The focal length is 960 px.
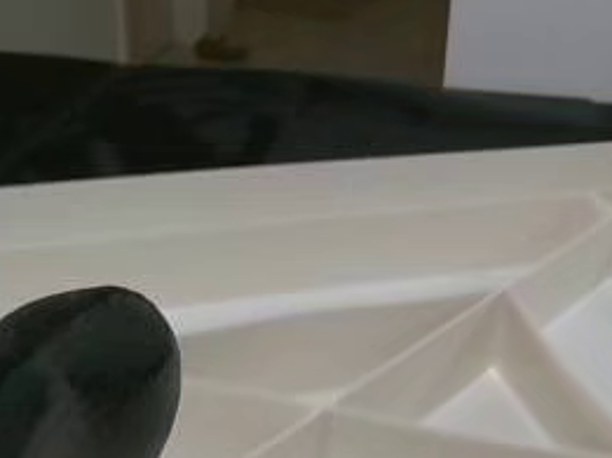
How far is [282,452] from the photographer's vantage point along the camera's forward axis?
0.271m

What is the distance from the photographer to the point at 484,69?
2.124ft

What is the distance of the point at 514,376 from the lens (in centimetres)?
33.6

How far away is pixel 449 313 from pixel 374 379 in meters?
0.062

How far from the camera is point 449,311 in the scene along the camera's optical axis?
1.176 feet

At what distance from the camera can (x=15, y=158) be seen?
0.524m

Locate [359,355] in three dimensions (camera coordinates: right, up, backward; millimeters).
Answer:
(20, -46, -342)

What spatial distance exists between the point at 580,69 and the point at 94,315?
1.925 feet

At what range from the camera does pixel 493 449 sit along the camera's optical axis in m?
0.267

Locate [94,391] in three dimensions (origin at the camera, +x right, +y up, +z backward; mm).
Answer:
(-18, -14, -82)

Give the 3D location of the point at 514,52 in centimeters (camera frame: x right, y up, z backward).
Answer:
(14.1, 11.7, -63.7)

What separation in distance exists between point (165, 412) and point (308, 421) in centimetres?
18.1

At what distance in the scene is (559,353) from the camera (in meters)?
0.354

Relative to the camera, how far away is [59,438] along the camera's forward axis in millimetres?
74

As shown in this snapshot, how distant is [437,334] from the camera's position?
332 mm
